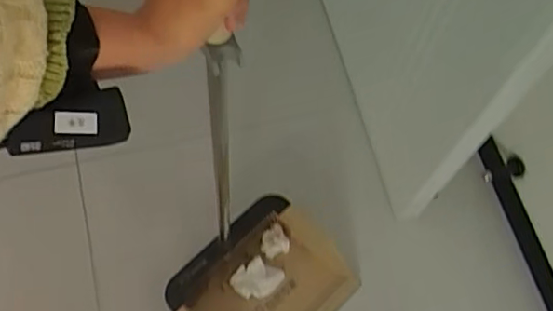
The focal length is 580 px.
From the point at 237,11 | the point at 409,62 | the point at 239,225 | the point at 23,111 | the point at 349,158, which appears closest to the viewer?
the point at 23,111

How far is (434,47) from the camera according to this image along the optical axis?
89.6 centimetres

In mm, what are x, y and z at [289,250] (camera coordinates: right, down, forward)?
(24, 181, 1090)

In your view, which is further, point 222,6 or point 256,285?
point 256,285

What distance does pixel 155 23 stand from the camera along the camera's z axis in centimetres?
37.8

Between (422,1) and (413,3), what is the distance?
0.054 ft

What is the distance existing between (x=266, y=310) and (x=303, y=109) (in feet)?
1.338

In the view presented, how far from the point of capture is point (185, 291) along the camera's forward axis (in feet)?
3.230

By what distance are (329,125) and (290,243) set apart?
26.4 cm

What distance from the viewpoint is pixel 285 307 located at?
1.041m

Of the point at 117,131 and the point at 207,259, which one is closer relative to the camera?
the point at 117,131

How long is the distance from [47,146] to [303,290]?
0.775 m

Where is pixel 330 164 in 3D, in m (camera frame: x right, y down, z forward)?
(0.113, 0.019, 1.220)

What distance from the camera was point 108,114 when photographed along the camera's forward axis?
0.361 meters

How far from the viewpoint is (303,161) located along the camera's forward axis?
1212 millimetres

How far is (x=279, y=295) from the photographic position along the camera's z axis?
105.0 cm

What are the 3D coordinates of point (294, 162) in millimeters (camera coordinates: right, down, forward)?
(38, 15, 1212)

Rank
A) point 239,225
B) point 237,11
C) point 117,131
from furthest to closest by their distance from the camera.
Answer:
point 239,225, point 237,11, point 117,131

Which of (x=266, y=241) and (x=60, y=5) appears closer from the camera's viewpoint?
(x=60, y=5)

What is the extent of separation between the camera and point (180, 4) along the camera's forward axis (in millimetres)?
381

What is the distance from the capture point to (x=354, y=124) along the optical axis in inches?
47.52

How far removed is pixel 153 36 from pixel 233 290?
2.440ft

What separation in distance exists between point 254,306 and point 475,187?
0.542m
